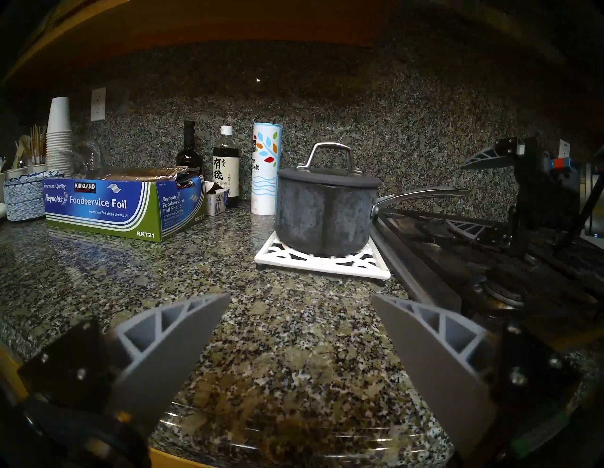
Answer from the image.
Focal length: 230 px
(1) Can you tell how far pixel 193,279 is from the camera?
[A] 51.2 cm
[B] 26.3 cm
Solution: [B]
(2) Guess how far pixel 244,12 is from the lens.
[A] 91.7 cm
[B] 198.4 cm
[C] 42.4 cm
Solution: [C]
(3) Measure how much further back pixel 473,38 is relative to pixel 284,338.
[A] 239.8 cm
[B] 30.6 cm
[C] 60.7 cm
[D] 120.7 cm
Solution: [B]
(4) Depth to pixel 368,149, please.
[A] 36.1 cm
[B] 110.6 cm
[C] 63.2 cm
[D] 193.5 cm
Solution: [C]
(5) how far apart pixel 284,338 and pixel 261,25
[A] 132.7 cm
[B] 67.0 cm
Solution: [B]
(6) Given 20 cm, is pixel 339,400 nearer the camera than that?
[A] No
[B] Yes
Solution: [B]
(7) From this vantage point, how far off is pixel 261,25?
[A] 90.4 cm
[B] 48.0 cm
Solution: [B]
